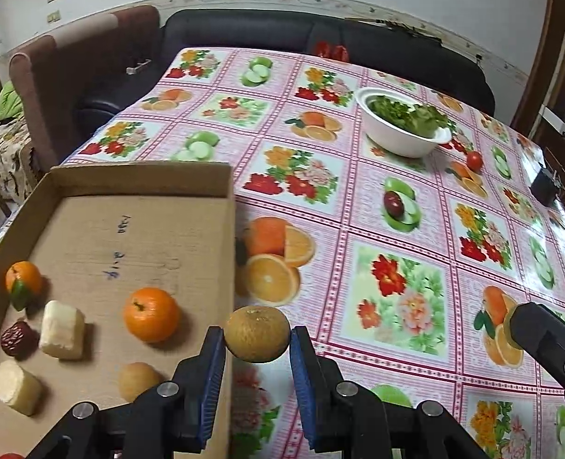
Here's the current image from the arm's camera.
Query: Which one's further back, the brown fruit at (256, 334) or the surface at (313, 222)? Format: JSON
Result: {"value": "surface at (313, 222)"}
Query: Tell me: the surface at (136, 88) or the surface at (354, 375), which is nearer the camera? Format: JSON
Result: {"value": "surface at (354, 375)"}
Query: In this photo, does the surface at (347, 167) lie less than 80 cm from the point the shot was taken from? Format: JSON
Result: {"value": true}
Query: In this picture, how far from the camera is the box at (141, 253) in cm? Format: JSON
Result: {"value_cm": 22}
Query: camera to the surface at (223, 240) distance pls
Give it in cm. Format: JSON
Result: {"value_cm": 24}
Query: what's the real distance the brown fruit at (256, 334) to the box at (141, 253)
Give it in cm. Format: JSON
Result: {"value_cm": 15}
Query: Find the distance between the surface at (442, 343) and the camera. Give it in cm. Format: JSON
Result: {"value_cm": 20}
